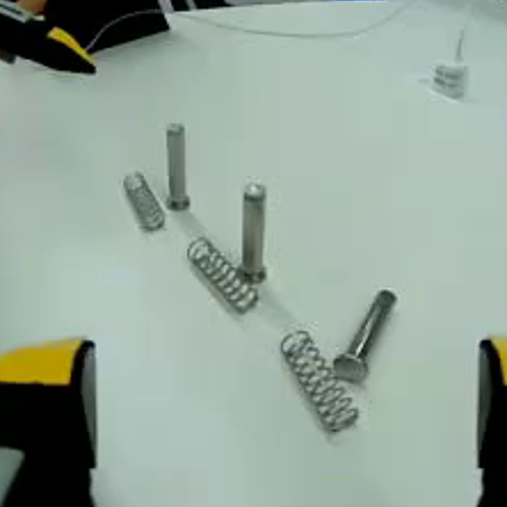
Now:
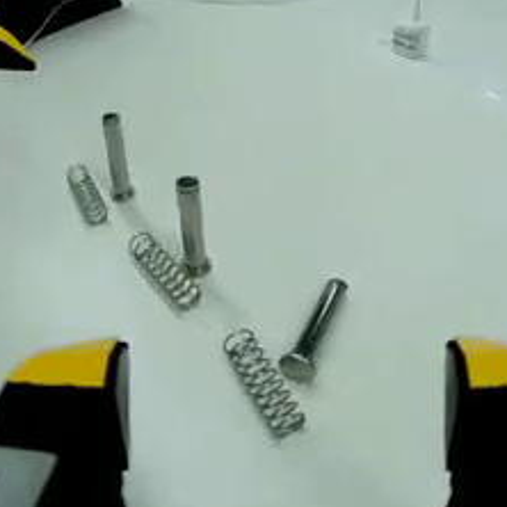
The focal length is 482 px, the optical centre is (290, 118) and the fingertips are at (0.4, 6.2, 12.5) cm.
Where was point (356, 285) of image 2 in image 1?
[402, 297]
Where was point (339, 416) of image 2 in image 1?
[386, 417]
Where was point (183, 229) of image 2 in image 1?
[245, 238]
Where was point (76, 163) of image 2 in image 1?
[133, 171]
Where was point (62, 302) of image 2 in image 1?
[115, 300]
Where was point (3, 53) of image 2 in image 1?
[64, 55]
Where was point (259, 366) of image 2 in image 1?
[315, 365]
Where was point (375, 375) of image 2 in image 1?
[420, 379]
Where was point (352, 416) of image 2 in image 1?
[398, 418]
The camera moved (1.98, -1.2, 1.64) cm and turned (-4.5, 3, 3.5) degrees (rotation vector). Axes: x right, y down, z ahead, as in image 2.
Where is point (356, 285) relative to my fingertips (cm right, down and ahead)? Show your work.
Match in image 1: (402, 297)
Lens distortion: too large to triangulate
Depth by eye ≈ 24.3 cm
Right of the camera ≈ 3.5 cm
Down from the camera ≈ 8.9 cm
Offset = (right, down, depth) − fingertips = (3.5, 8.9, 24.3) − (0.4, 6.2, 12.5) = (3.1, 2.7, 11.8) cm
Would closing now pinch that exact spot? no
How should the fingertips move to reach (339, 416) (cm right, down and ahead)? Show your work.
Match in image 1: (386, 417)
Lens distortion: large, but it mostly cancels out here
Without the rotation = (386, 417) rotated by (4.5, -3, -3.5) degrees = (372, 359)
Shift in y = 359 − 416 = -57 px
Pixels from centre = 359 − 118 = 241 px
Depth = (focal length × move down − pixels from centre × move ahead) / shift = (482 × (-1.2) − 241 × 1.64) / (-57) = (-578.4 − 395.24) / (-57) = -973.64 / (-57) = 17.1 cm
Right of the camera ≈ 2.0 cm
Down from the camera ≈ 12.3 cm
Offset = (right, down, depth) − fingertips = (2.0, 12.3, 17.1) − (0.4, 6.2, 12.5) = (1.6, 6.1, 4.6) cm
Would closing now pinch that exact spot? no
